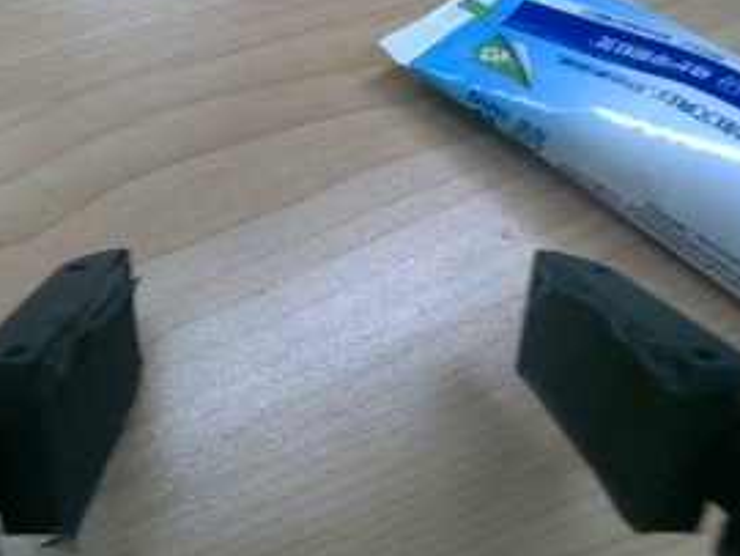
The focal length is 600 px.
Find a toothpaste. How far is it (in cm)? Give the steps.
Pixel: (672, 135)
Opposite edges: (626, 216), (736, 59)
Apparent size = sqrt((736 - 626)^2 + (216 - 59)^2) = 192 px
Actual size ≈ 3.7 cm
Distance = focal length * actual size / apparent size = 600 * 3.7 / 192 = 11.6 cm
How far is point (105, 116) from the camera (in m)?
0.130
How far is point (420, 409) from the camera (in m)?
0.111
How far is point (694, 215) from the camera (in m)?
0.113
